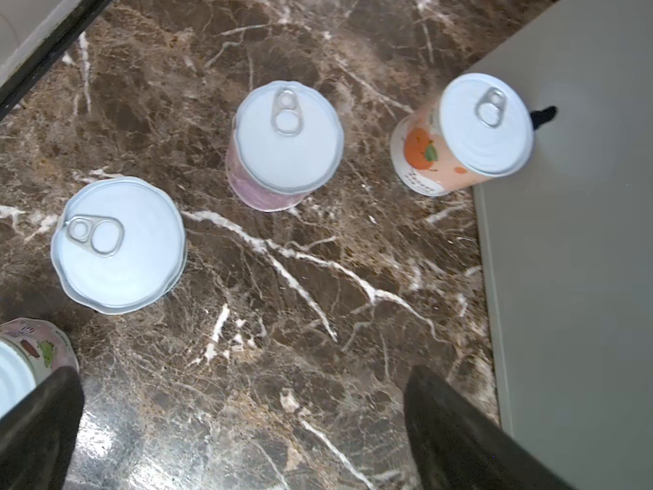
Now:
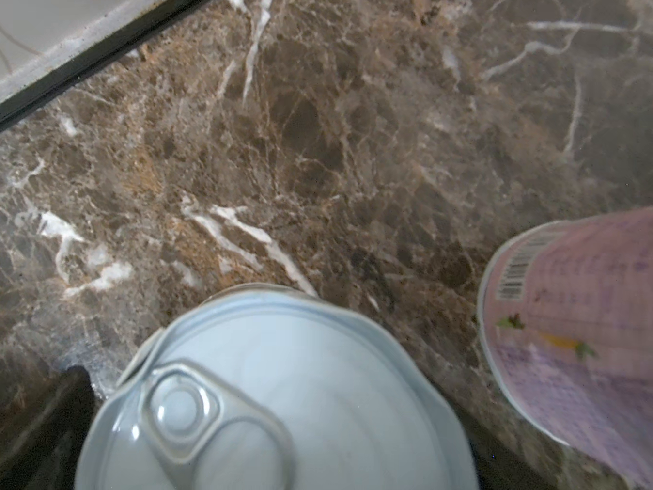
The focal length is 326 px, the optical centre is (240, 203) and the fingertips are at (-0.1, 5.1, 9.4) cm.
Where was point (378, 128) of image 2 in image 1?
[163, 106]
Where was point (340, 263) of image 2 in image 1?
[161, 175]
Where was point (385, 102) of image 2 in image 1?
[163, 92]
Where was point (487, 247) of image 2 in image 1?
[225, 145]
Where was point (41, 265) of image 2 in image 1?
[6, 232]
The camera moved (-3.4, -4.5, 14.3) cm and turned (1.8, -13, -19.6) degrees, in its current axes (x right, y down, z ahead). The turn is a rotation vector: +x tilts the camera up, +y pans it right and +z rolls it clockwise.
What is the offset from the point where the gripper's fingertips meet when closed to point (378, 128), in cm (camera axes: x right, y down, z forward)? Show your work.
Match in image 1: (163, 106)
Lens distortion: small
Without the rotation = (163, 106) rotated by (-1.8, 13, 19.6) degrees = (271, 111)
Disparity in x = 271 - 378 = -107 px
Pixels from centre = 271 - 240 = 31 px
Depth = (focal length × move right - pixels from centre × move ahead) / disparity = (326 × (-3.4) - 31 × 14.3) / (-107) = (-1108.4 - 443.3) / (-107) = -1551.7 / (-107) = 14.5 cm
Right of the camera ≈ 6.2 cm
Down from the camera ≈ -3.1 cm
Offset = (right, down, depth) - fingertips = (6.2, -3.1, 14.5) - (-0.1, 5.1, 9.4) = (6.3, -8.2, 5.1) cm
Between the fingers? no
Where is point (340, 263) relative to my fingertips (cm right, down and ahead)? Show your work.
Match in image 1: (161, 175)
Lens distortion: small
Without the rotation = (161, 175) rotated by (-1.8, 13, 19.6) degrees = (247, 174)
Disparity in x = 247 - 340 = -93 px
Pixels from centre = 247 - 240 = 7 px
Depth = (focal length × move right - pixels from centre × move ahead) / disparity = (326 × (-3.4) - 7 × 14.3) / (-93) = (-1108.4 - 100.1) / (-93) = -1208.5 / (-93) = 13.0 cm
Right of the camera = (x - centre x) × depth / focal length = (340 - 240) × 13.0 / 326 = 4.0 cm
Down from the camera = (y - centre y) × depth / focal length = (263 - 203) × 13.0 / 326 = 2.4 cm
Offset = (right, down, depth) - fingertips = (4.0, 2.4, 13.0) - (-0.1, 5.1, 9.4) = (4.1, -2.7, 3.6) cm
Between the fingers? no
